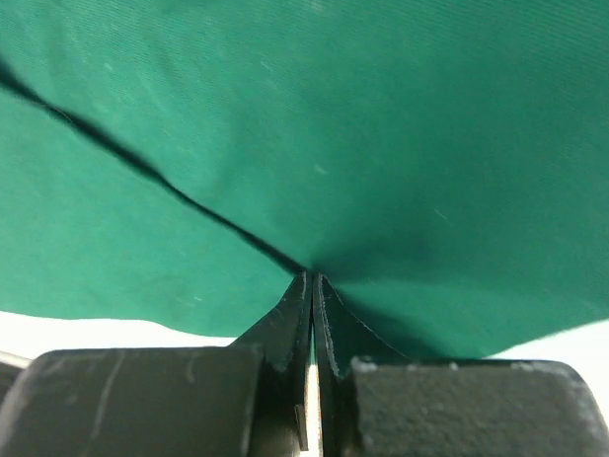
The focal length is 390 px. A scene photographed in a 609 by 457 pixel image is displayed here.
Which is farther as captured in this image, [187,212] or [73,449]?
[187,212]

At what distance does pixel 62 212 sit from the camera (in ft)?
0.555

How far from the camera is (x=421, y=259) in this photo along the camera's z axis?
0.128 m

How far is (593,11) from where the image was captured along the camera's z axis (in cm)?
6.8

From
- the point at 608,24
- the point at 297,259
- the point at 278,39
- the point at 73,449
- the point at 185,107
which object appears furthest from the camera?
the point at 297,259

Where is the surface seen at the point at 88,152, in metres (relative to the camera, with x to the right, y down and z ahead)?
(-0.080, -0.028, 0.145)

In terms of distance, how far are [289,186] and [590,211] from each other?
0.083 meters

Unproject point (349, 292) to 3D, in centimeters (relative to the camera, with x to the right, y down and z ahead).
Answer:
(1.8, 2.6, 15.5)

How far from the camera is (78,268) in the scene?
0.192 metres

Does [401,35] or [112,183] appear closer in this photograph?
[401,35]

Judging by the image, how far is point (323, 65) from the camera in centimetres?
9.3

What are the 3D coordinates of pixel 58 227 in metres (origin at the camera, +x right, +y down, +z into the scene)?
(-0.109, 0.000, 0.175)

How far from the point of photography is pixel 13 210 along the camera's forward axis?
16.9 cm

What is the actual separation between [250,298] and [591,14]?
6.16 inches

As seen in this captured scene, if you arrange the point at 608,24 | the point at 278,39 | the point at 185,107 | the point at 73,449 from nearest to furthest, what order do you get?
1. the point at 73,449
2. the point at 608,24
3. the point at 278,39
4. the point at 185,107

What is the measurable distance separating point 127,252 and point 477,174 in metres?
0.156

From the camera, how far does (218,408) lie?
0.102 ft

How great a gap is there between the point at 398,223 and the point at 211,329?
5.75 inches

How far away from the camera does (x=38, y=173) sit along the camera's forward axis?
0.157 m

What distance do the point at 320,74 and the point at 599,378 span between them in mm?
153

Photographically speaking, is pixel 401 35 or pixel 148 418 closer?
pixel 148 418

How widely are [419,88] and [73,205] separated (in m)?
0.149

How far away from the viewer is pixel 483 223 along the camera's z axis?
11.0 centimetres
